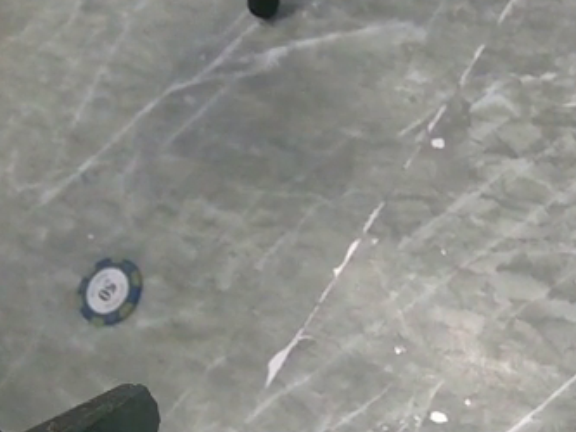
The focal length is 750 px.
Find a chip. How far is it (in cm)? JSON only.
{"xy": [113, 282], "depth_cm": 41.9}
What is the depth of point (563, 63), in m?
0.385
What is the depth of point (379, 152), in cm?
39.9
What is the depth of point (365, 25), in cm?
42.6
